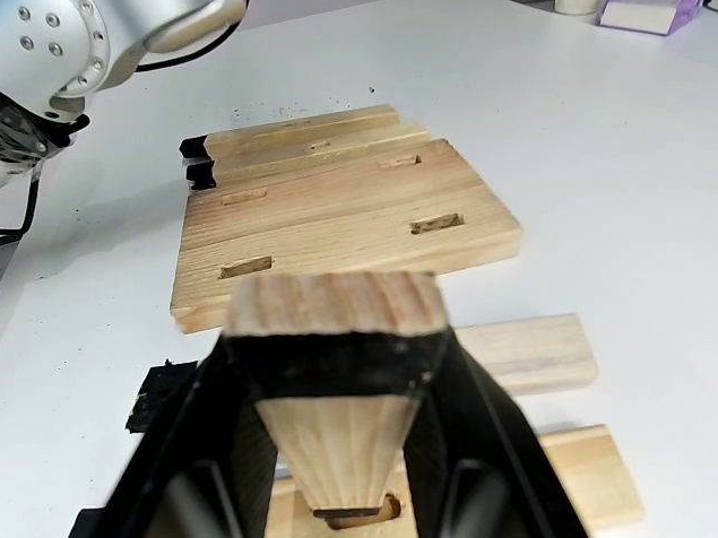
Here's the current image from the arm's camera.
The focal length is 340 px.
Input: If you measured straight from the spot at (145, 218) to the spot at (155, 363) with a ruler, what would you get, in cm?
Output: approximately 17.0 cm
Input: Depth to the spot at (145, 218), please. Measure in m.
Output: approximately 0.322 m
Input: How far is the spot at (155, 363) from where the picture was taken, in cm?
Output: approximately 21.2 cm
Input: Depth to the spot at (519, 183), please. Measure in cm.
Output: approximately 30.1 cm
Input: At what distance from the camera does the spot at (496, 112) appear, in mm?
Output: approximately 393 mm
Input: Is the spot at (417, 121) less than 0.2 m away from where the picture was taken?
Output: no
